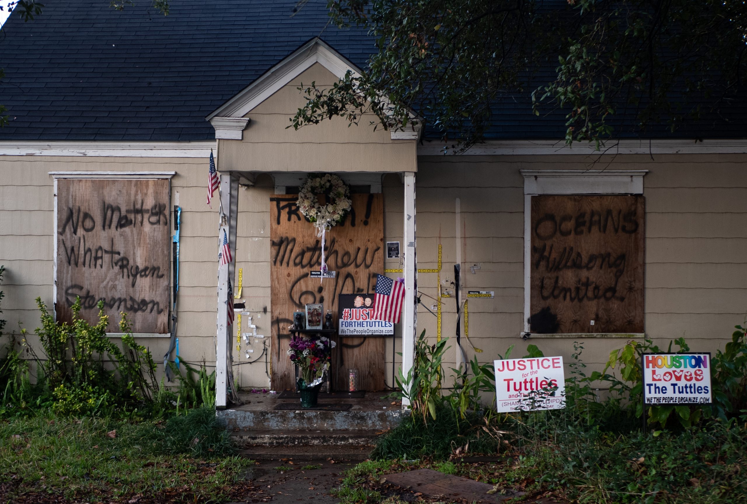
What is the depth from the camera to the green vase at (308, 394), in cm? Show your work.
Opposite edges: (303, 378), (303, 407)
Real span parallel to the image plane ≈ 31.7 cm
Span in pixels = 407 − 378 = 29 px
Focal length ≈ 590 px
Distance from the camera = focal length × real span ÷ span in pixels = 590 × 31.7 ÷ 29 = 644.9 cm
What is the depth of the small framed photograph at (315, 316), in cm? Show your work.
Opposite edges: (314, 303), (314, 329)
Real span parallel to the image plane ≈ 32.0 cm
Span in pixels = 329 − 303 = 26 px
Distance from the camera = focal length × real span ÷ span in pixels = 590 × 32.0 ÷ 26 = 726.2 cm
